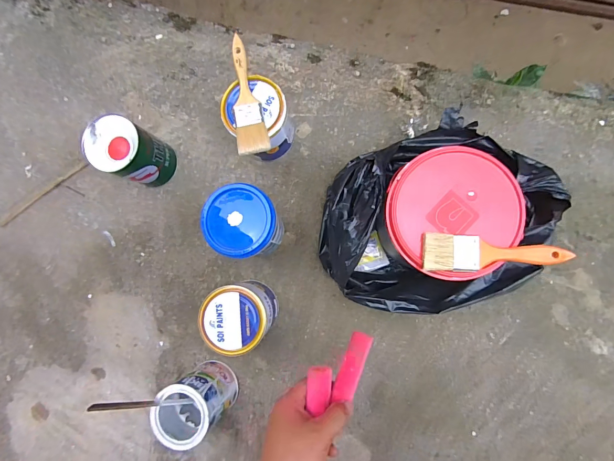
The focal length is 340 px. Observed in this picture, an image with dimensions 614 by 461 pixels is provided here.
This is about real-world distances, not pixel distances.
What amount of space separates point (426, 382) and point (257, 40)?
79.9cm

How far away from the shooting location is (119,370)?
0.704 m

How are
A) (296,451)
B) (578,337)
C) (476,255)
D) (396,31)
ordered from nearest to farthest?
(296,451) < (476,255) < (578,337) < (396,31)

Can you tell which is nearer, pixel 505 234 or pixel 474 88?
pixel 505 234

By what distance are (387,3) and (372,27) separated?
0.142 m

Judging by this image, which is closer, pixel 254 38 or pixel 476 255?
pixel 476 255

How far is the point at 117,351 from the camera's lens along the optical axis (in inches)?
27.71

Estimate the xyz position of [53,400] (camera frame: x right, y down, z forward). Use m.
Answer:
(-0.534, 0.357, 0.719)

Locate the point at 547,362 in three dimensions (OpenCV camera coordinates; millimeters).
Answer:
(438, 239, 622)

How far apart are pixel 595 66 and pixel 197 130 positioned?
2194 mm

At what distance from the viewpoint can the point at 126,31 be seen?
2.473 feet

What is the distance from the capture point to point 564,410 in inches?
24.09

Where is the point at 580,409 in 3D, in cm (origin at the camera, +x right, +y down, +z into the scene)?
(49.2, 32.1, 61.3)

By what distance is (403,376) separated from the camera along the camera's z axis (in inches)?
25.24

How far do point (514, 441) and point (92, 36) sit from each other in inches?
45.99

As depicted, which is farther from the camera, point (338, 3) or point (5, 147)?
point (338, 3)

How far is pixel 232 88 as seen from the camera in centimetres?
56.7

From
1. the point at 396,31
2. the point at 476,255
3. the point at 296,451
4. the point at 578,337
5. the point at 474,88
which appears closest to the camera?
the point at 296,451

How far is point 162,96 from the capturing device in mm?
719

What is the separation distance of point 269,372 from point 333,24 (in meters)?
1.840

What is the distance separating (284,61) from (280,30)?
4.397 feet

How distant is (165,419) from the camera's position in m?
0.599

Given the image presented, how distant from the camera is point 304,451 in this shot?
1.092 ft
